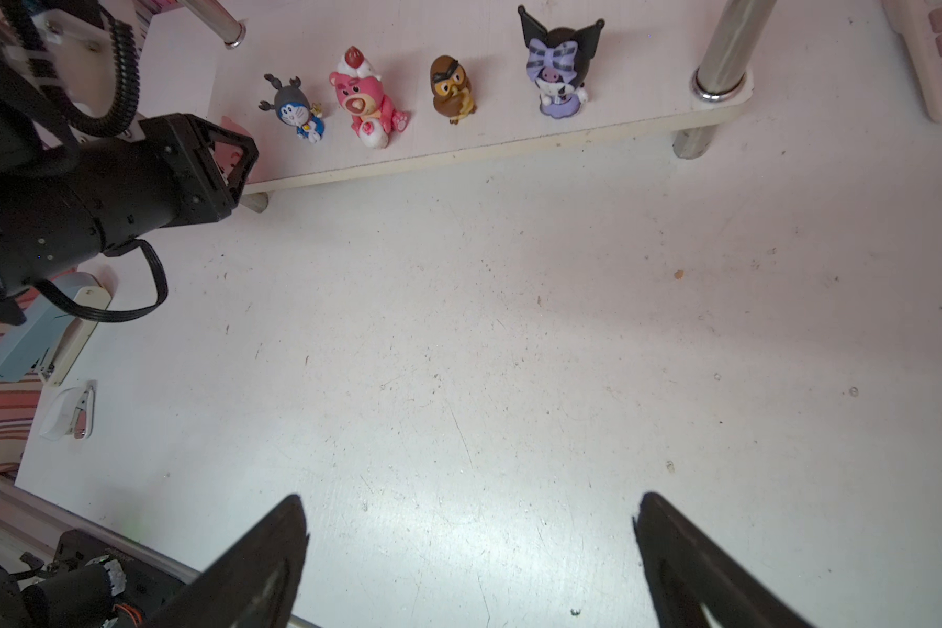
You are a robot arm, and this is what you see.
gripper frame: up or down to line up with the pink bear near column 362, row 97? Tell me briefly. It's up.
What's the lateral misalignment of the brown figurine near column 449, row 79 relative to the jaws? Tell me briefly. From here, 1.7 cm to the left.
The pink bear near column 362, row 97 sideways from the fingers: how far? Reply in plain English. For the pink bear near column 362, row 97: 8.6 cm to the left.
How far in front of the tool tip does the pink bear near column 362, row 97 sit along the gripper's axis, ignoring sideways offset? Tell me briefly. Roughly 25.3 cm ahead of the tips.
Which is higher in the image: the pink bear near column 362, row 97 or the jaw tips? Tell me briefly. In the image, the pink bear near column 362, row 97 appears higher than the jaw tips.
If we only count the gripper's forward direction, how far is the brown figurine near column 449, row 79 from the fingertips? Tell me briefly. Still 24.0 cm.
